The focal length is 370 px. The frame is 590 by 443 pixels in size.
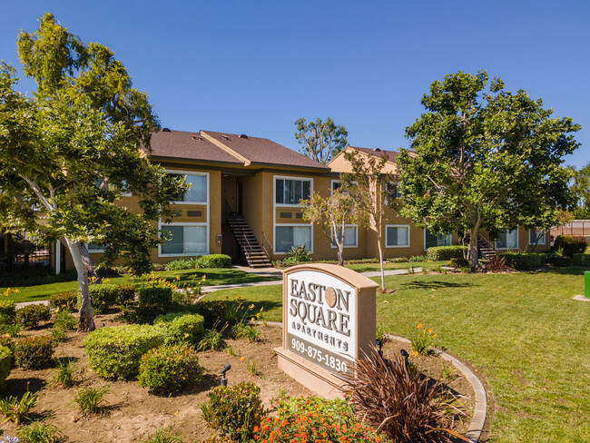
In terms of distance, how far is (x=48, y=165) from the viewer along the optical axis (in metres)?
8.11

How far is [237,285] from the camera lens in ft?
52.1

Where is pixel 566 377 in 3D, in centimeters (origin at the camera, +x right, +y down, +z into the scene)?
(436, 250, 598)

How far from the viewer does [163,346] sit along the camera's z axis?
6.57m

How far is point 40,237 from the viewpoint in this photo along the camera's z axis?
884 centimetres

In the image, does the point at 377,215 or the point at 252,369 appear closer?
the point at 252,369

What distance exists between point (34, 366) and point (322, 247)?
21.6m

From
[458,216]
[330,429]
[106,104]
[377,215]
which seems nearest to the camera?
[330,429]

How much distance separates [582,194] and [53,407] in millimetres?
61863

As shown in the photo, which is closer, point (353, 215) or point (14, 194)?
point (14, 194)

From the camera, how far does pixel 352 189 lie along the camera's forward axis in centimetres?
1470

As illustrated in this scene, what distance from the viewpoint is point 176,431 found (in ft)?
14.7

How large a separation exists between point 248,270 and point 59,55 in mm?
13782

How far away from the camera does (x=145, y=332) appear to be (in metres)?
6.58

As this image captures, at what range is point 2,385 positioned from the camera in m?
5.57

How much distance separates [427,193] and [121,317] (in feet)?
50.5

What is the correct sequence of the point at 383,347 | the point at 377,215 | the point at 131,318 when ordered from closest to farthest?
the point at 383,347
the point at 131,318
the point at 377,215

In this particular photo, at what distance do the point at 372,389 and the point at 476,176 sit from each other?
48.1 ft

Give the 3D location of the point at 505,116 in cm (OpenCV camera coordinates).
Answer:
(997, -498, 1767)

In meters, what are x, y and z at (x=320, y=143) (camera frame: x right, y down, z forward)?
(3.64, -10.91, 52.34)

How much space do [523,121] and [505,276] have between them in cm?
757

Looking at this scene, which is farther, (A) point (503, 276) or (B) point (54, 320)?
(A) point (503, 276)

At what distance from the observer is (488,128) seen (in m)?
17.4
